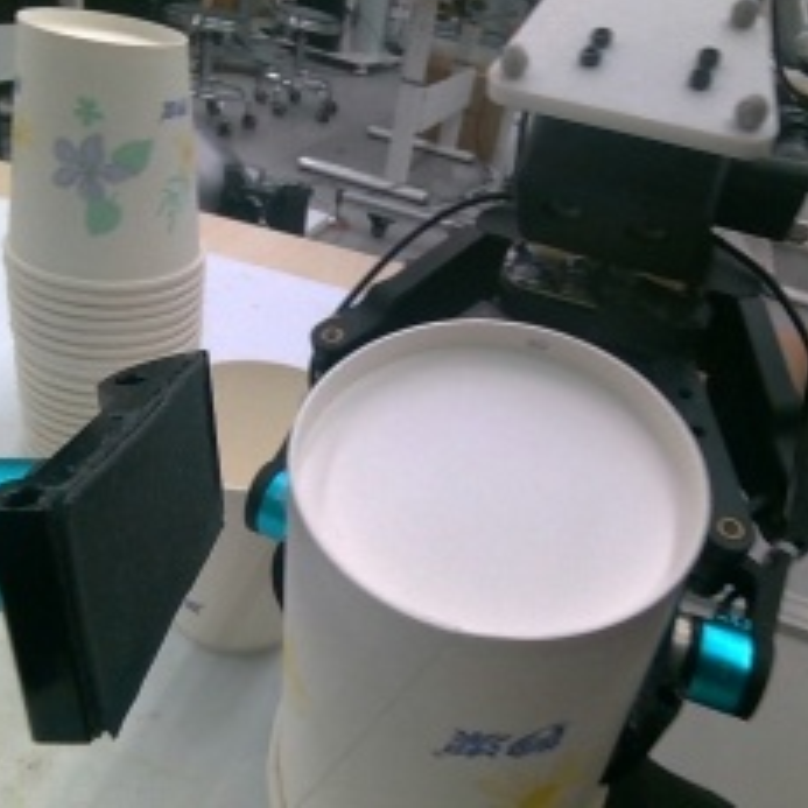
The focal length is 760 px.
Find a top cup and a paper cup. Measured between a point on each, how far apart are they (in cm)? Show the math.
Top cup: pixel (106, 225), depth ≈ 25.7 cm
Paper cup: pixel (229, 617), depth ≈ 24.5 cm
Difference in the image plane ≈ 13.7 cm
Depth difference = 25.7 − 24.5 = 1.2 cm
Total distance = √(difference in the image plane² + depth difference²) = √(13.7² + 1.2²) = 13.8 cm
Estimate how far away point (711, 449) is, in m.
0.15
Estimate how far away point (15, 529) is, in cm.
6.4
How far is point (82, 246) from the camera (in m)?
0.26
